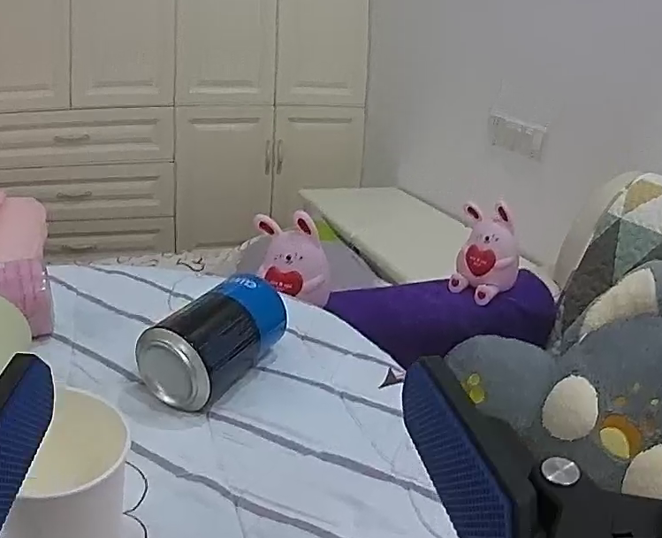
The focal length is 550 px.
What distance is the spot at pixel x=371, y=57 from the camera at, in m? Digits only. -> 2.096
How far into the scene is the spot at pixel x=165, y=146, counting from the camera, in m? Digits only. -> 1.960
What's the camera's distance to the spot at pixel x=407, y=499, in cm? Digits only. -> 29.7
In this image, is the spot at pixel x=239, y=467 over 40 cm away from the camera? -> No.
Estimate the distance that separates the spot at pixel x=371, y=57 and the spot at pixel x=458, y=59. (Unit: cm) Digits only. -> 60.7
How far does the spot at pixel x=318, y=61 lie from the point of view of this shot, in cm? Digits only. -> 206.3
